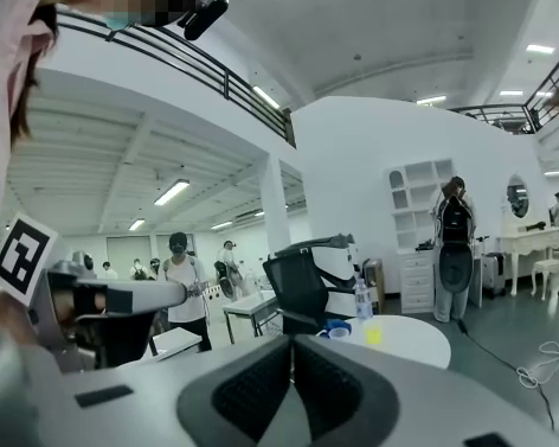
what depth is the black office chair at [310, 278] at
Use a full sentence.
Seen from the camera, the black office chair at [310, 278] lies at a depth of 1.37m.

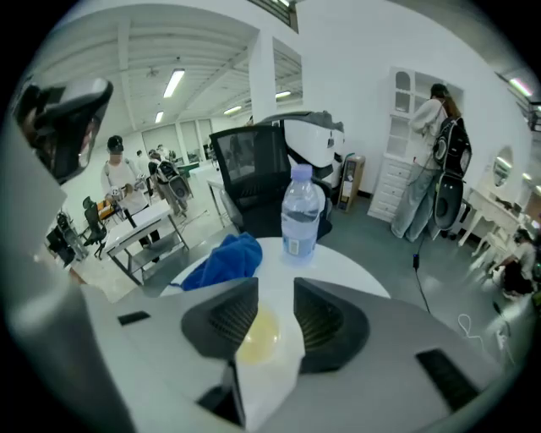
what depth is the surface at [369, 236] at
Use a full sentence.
Seen from the camera, the surface at [369, 236] lies at a depth of 1.16m.

